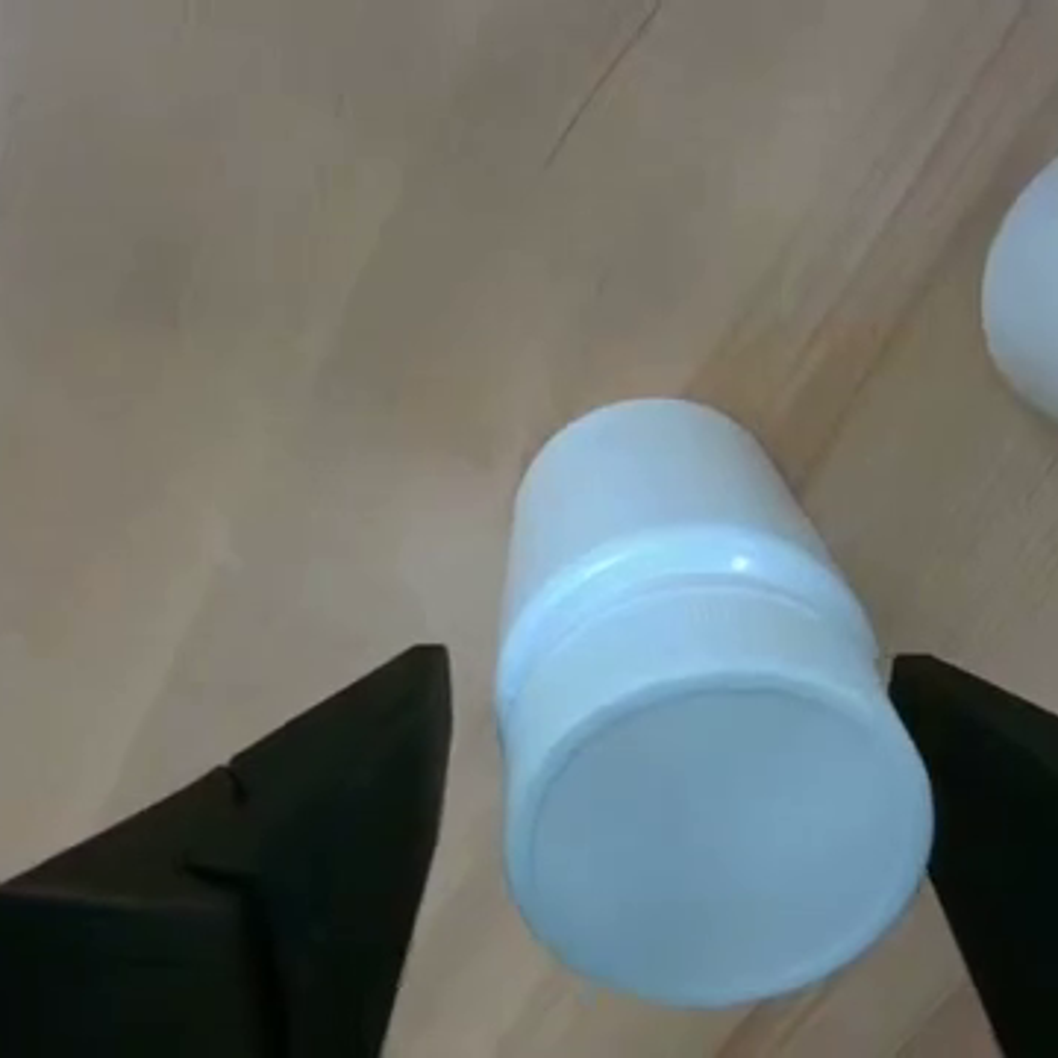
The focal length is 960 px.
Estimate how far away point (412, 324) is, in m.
0.127
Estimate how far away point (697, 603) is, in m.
0.078
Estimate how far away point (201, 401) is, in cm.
13.0
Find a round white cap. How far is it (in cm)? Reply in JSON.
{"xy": [718, 812], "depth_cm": 7.4}
